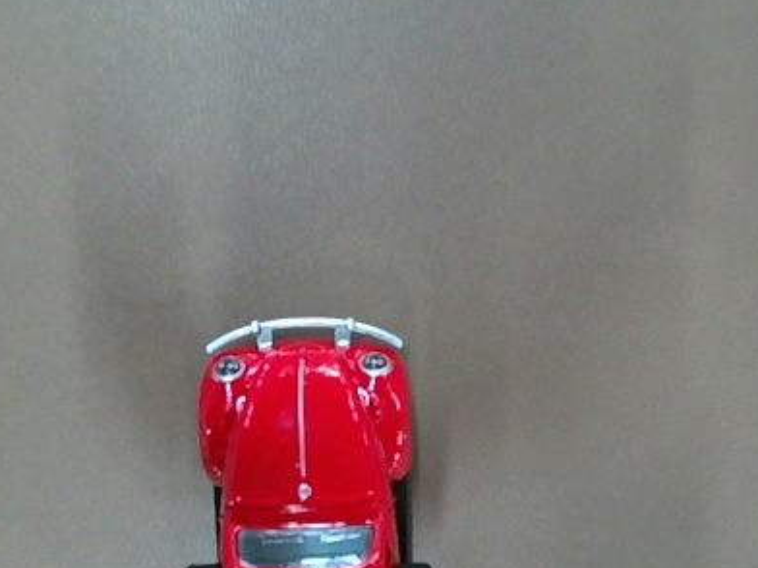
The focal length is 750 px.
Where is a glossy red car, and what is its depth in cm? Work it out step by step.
Location: (304, 416)
Endpoints: (219, 547), (401, 547)
Span in pixels = 401 - 219 = 182 px
Actual span ≈ 3.5 cm
Depth = focal length × actual span / span in pixels = 750 × 3.5 / 182 = 14.4 cm
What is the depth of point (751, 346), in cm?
17.1
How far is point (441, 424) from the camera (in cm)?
17.0
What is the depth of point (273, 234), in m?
0.164
